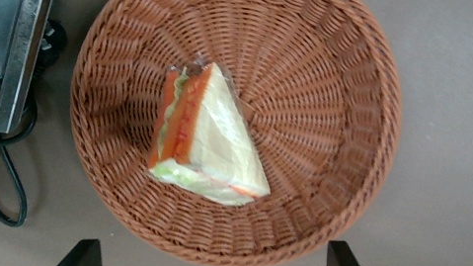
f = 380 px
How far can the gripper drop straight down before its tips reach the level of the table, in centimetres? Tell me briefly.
The tips are 23.7cm up.

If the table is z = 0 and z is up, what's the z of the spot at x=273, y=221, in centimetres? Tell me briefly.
It's 2.6cm up.

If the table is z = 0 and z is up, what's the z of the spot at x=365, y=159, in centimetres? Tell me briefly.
It's 4.5cm up.

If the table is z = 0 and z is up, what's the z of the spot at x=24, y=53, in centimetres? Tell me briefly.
It's 7.9cm up.

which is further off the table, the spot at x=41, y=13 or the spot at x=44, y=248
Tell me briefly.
It's the spot at x=41, y=13.

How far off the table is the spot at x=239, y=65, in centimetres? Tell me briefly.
Its height is 2.0cm.

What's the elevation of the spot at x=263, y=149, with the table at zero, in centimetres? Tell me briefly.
Its height is 1.9cm.

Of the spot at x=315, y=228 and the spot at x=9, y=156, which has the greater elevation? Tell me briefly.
The spot at x=315, y=228 is higher.

